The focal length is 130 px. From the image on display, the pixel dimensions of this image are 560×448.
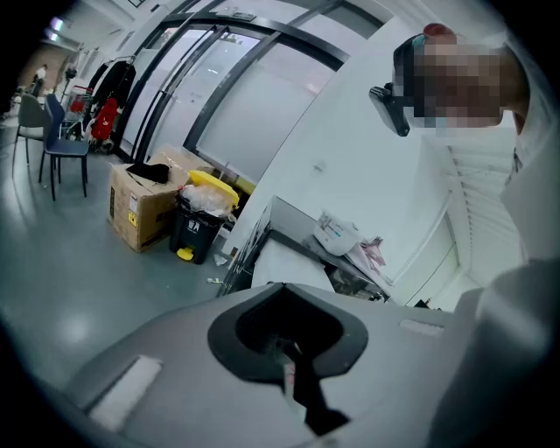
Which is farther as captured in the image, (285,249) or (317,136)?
(317,136)

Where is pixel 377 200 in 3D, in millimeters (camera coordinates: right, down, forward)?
(976, -206, 1162)

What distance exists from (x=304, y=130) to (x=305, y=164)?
0.914ft

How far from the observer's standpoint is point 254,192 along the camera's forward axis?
3.587ft

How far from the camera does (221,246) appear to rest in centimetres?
134.4

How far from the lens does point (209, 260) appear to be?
43.15 inches

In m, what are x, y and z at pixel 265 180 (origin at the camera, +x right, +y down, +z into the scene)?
(-0.131, -0.336, 1.066)

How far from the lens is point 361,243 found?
48.7 centimetres

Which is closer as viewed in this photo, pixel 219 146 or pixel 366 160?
pixel 366 160

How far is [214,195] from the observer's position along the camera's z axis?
0.792m

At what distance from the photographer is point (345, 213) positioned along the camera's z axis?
1199mm

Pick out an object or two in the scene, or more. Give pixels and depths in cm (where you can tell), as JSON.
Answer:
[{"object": "blue chair", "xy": [62, 150]}, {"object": "black bin", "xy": [199, 230], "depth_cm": 84.4}, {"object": "cardboard box", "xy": [141, 206]}]

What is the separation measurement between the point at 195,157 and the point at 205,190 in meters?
0.611

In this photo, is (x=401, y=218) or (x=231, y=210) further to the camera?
(x=401, y=218)

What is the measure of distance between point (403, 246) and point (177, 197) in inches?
96.79

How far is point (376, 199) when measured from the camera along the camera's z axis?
1.158 meters

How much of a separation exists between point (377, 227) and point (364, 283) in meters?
1.218

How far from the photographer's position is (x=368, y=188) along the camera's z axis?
1.122m
